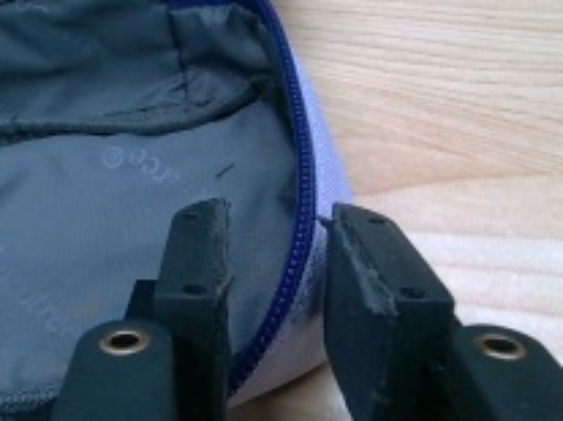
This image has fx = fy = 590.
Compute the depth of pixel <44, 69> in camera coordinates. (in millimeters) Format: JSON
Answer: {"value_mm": 195}
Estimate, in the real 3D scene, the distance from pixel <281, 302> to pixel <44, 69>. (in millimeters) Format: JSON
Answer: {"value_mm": 141}
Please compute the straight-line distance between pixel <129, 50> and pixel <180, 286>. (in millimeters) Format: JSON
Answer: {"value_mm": 140}
